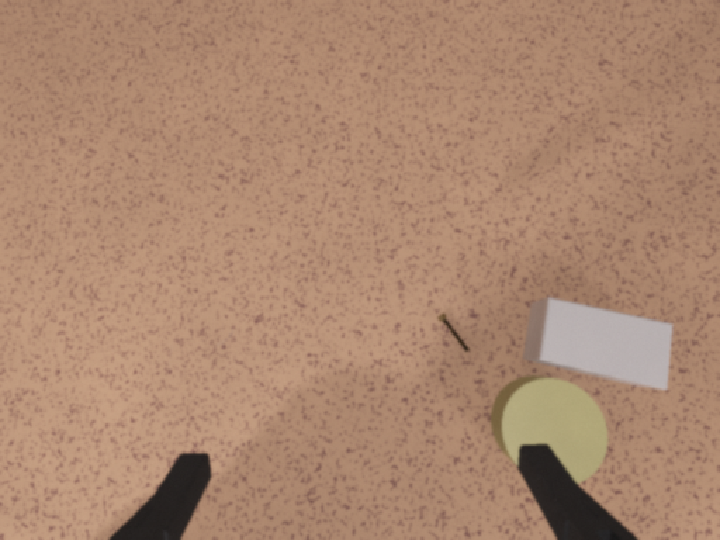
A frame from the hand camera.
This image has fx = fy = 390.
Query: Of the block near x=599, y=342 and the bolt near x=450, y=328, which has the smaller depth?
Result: block
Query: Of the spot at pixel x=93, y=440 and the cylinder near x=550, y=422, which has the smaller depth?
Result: cylinder near x=550, y=422
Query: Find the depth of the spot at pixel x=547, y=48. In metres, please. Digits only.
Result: 0.243
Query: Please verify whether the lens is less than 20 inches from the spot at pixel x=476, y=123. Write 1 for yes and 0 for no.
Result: 1
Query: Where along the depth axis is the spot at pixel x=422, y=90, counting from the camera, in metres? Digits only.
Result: 0.244
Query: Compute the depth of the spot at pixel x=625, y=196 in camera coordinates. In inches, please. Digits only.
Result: 8.7
